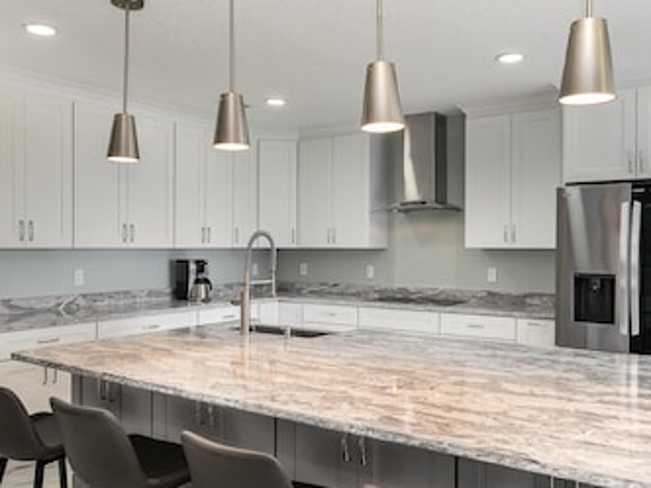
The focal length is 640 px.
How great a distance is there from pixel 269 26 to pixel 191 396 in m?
1.97

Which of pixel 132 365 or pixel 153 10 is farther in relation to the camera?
pixel 153 10

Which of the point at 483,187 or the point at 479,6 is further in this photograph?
the point at 483,187

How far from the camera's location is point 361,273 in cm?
597

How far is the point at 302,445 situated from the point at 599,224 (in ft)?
8.51

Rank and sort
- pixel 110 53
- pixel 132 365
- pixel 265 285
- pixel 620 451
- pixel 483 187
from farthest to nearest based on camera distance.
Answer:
pixel 265 285
pixel 483 187
pixel 110 53
pixel 132 365
pixel 620 451

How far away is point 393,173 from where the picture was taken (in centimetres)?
582

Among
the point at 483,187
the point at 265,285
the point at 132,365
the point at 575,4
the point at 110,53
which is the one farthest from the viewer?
the point at 265,285

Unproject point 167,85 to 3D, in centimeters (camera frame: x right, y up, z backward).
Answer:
(-109, 109, -438)

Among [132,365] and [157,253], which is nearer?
[132,365]

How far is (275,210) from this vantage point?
5972 mm

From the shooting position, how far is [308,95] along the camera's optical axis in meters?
4.61

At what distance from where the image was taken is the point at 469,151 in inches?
198

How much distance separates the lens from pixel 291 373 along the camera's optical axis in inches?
87.3

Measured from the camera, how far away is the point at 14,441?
2310mm

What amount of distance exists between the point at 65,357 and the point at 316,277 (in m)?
3.84

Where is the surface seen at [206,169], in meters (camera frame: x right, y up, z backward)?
(-1.02, 0.64, -5.50)

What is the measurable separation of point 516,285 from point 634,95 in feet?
5.75

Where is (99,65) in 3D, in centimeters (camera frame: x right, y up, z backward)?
(-140, 110, -394)

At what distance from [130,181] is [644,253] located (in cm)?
361

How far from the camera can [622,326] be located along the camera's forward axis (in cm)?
384

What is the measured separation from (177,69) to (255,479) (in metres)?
3.04

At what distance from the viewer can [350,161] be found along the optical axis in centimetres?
566
